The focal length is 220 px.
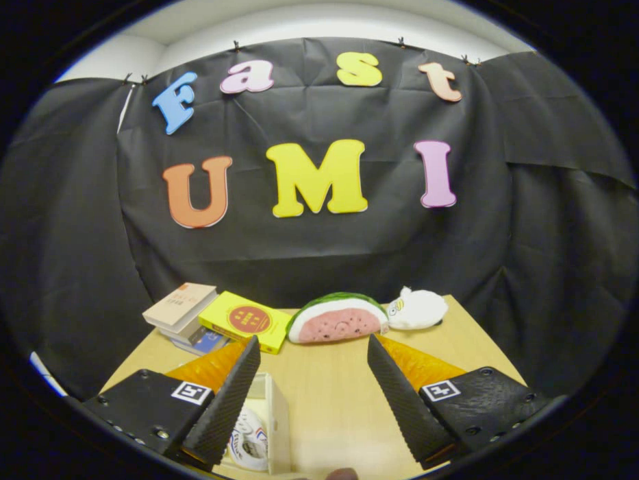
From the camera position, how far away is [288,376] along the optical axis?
364mm

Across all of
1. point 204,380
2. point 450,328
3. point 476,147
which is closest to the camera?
point 204,380

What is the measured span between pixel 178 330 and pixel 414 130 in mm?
1014

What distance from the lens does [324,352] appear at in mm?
437

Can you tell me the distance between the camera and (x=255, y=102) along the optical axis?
63.8cm

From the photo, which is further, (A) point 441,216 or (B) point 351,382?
(A) point 441,216

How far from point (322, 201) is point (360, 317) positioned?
44.6 cm

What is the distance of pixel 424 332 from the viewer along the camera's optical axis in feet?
1.506

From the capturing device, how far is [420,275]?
0.773 meters

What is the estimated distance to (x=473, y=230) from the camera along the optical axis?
680 millimetres

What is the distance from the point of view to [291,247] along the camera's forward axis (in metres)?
0.775

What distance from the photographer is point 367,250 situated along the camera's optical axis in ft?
2.477

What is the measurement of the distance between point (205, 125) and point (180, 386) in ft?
3.062

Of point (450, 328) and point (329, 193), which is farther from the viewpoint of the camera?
point (329, 193)

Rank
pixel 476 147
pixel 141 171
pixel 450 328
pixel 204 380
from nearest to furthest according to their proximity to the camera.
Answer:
pixel 204 380 < pixel 450 328 < pixel 476 147 < pixel 141 171

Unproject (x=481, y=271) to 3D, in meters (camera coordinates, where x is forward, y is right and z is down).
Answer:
(0.710, 0.656, 0.145)

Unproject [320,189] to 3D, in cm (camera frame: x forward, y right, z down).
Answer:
(72.4, 0.5, -19.3)

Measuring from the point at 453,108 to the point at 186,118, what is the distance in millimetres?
1047

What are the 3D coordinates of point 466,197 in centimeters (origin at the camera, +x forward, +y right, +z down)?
(67.0, 54.0, -18.4)

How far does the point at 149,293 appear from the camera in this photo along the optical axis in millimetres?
802

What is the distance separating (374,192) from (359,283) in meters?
0.377

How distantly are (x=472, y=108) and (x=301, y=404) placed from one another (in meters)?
1.144

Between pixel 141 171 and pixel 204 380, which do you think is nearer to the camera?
pixel 204 380
